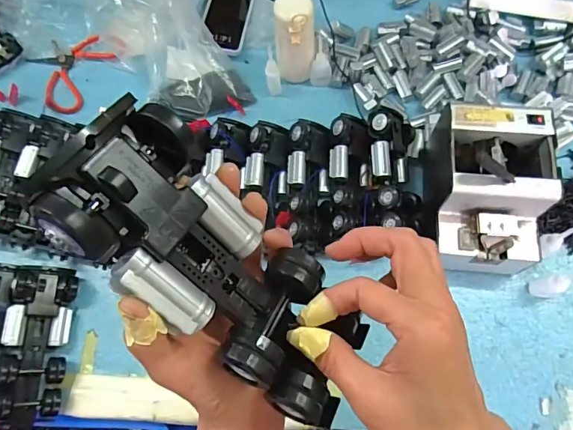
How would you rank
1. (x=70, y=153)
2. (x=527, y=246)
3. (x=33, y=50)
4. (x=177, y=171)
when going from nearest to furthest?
(x=70, y=153), (x=177, y=171), (x=527, y=246), (x=33, y=50)

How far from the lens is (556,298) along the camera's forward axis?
578mm

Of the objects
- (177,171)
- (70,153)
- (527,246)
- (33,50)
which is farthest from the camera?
(33,50)

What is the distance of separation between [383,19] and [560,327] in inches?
21.81

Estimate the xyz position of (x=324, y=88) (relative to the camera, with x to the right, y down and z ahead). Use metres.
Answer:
(0.063, -0.209, 0.714)

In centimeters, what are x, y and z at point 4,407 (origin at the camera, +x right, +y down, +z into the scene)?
(-33.2, 22.6, 52.2)

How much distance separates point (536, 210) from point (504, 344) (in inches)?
7.32

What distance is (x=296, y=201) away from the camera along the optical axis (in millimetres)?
587

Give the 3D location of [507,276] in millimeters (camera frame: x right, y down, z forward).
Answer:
(306, 85, 594)

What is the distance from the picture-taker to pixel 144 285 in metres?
0.201

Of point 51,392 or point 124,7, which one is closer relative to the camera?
point 51,392

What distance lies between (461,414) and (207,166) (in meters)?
0.502

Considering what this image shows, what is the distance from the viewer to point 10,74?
746 millimetres

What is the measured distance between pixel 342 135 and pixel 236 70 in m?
0.237

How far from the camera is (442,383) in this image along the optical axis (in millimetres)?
199

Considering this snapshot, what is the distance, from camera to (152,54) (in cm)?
70.5

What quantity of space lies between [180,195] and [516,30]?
71.8 cm

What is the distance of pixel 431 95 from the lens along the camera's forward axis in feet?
2.236

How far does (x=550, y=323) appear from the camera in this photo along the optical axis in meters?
0.569

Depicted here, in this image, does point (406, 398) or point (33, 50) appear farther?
point (33, 50)

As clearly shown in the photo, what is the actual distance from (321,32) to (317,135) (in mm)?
194

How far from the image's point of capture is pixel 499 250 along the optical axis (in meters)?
0.526
